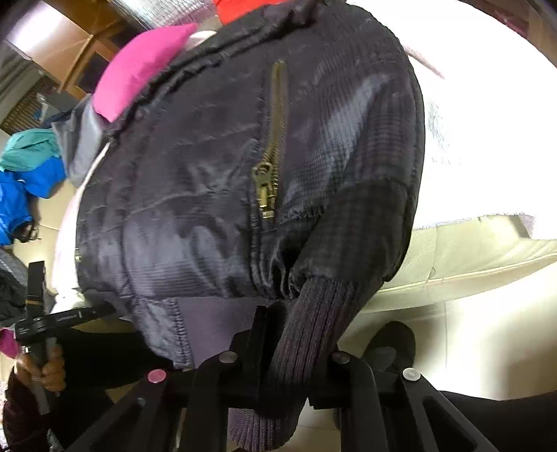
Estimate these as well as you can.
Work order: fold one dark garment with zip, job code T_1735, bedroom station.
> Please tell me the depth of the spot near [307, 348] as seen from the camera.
Approx. 70mm.
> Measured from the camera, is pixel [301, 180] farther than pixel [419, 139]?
Yes.
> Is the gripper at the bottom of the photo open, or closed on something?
It looks closed on part of the dark fabric.
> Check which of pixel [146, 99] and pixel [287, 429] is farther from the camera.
Pixel [146, 99].
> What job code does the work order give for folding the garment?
T_1735
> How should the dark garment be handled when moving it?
Lift it gently by a firm fold of fabric and avoid tugging on the zip.
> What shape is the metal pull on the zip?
It is long and narrow, roughly a rectangle.
